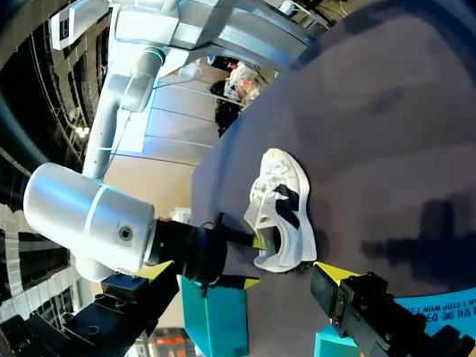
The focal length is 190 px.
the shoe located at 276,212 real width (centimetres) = 13
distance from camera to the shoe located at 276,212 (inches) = 14
